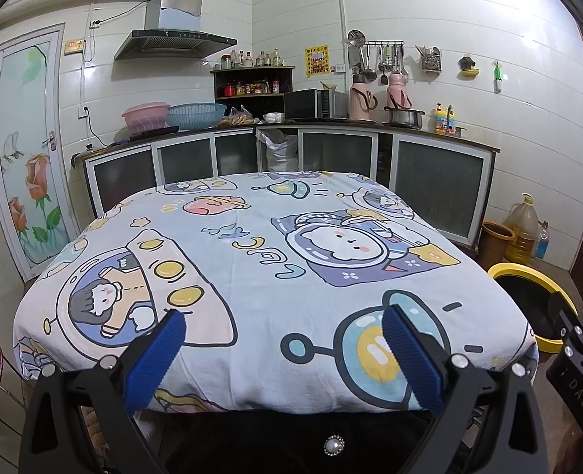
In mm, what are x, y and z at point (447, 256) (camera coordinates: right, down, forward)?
(266, 32, 357)

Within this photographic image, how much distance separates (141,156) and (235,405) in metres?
1.548

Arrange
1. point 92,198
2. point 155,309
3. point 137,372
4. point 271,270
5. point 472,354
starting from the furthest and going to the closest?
point 92,198
point 271,270
point 155,309
point 472,354
point 137,372

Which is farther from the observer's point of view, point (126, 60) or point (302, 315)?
point (126, 60)

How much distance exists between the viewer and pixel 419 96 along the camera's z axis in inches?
59.62

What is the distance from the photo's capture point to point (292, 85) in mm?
2154

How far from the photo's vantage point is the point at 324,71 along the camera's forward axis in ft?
6.238

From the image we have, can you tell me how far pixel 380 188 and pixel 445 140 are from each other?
2.615ft

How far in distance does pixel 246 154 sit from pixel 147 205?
5.017ft

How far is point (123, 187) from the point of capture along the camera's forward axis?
123.1 centimetres

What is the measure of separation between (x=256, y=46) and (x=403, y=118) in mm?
2006

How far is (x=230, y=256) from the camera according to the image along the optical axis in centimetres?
36.1

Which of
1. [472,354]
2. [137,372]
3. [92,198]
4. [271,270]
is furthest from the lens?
[92,198]

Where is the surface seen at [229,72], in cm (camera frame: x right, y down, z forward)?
(-62.1, -168.4, 203.5)

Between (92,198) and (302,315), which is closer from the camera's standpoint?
(302,315)

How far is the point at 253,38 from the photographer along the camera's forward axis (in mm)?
2139

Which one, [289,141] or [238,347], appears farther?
[289,141]

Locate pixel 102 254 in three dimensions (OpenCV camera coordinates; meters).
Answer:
(-0.344, 0.030, 0.349)

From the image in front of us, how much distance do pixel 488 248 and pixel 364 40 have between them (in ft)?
6.125

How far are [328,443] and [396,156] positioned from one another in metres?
1.483

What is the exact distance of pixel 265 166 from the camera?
204.6cm

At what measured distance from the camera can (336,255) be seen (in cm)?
37.0

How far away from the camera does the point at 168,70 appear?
5.326ft
